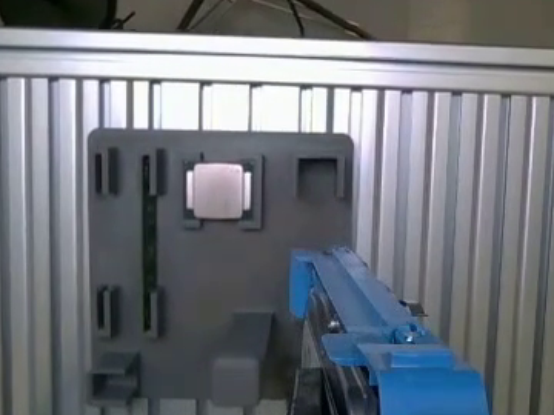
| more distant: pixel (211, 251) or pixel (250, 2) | pixel (250, 2) |
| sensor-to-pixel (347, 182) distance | 480 mm |
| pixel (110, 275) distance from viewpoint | 489 mm |
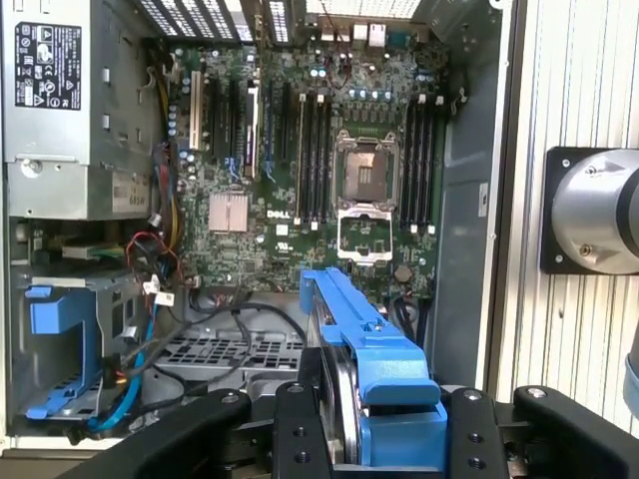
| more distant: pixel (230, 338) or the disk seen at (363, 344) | pixel (230, 338) |
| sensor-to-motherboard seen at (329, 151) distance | 467 mm |
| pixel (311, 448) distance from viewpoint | 85 mm |
